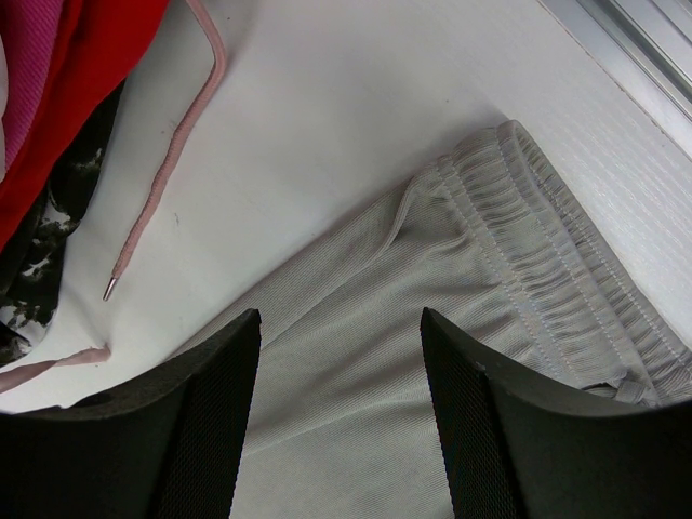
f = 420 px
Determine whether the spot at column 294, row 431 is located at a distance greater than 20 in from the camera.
no
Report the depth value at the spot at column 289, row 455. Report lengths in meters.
The camera is 0.237 m from the spot at column 289, row 455.
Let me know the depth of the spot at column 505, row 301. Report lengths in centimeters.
Roughly 18.8 cm.
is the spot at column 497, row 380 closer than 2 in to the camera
no
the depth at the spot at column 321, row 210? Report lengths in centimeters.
Maybe 20.0 cm.
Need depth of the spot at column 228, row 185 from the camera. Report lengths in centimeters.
About 20.7 cm from the camera.
